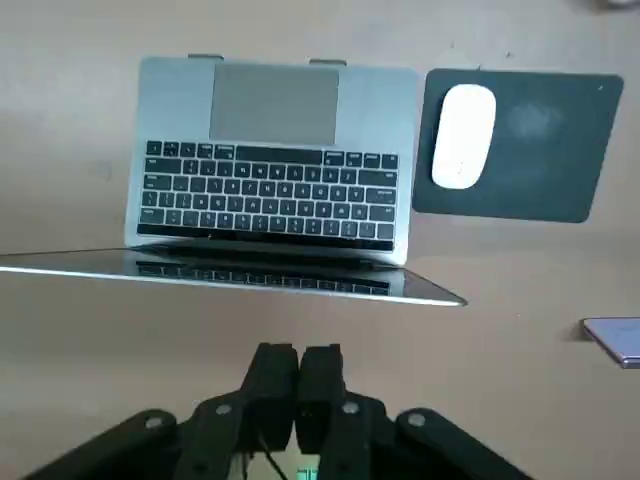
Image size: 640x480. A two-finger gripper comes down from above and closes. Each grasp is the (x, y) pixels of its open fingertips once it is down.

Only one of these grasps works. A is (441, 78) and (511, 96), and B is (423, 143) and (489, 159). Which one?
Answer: B

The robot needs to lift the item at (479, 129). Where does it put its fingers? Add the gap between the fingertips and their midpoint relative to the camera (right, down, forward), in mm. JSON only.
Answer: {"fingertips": [[425, 136], [495, 141]], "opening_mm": 79, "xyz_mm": [156, -120, 438]}

